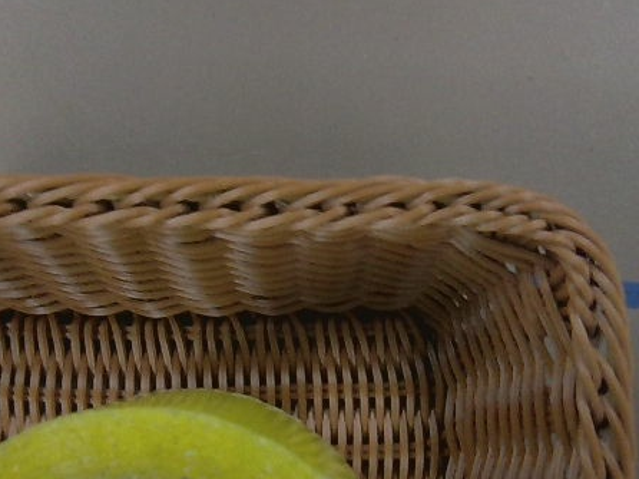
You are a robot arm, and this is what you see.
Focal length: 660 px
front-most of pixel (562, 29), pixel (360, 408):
Pixel (360, 408)
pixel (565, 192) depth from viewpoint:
25 cm
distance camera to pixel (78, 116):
25 cm
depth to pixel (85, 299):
22 cm
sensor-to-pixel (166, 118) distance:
25 cm
